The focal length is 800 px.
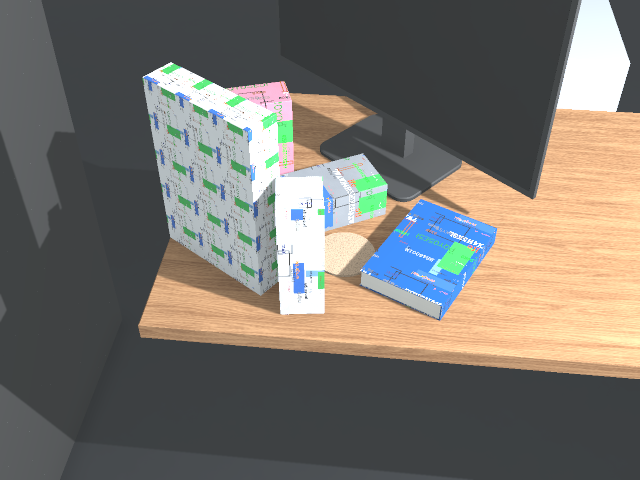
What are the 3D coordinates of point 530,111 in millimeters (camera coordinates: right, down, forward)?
(303, -185, 1149)

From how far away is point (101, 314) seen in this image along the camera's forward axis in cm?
199.4

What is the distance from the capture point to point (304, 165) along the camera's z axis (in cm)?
142.7

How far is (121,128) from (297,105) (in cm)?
142.0

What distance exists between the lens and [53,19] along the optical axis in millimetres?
3424

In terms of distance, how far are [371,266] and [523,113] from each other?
31.5 centimetres

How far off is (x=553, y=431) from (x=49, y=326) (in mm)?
1176

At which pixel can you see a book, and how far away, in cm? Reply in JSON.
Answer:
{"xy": [428, 258], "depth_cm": 120.4}

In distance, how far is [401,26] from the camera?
1.26m

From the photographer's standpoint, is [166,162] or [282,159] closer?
[166,162]

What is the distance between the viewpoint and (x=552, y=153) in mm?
1451

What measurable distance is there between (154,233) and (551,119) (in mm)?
1535

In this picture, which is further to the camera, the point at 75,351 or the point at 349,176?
the point at 75,351

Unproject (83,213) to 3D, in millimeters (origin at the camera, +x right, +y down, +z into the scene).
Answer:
(-542, -61, 1828)

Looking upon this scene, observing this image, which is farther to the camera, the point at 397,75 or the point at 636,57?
the point at 636,57

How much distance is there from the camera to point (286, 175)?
1301mm

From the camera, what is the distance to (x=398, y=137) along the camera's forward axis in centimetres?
140.8

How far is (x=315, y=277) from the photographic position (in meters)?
1.11

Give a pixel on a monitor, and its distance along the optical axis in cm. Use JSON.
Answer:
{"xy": [437, 82], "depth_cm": 125.8}
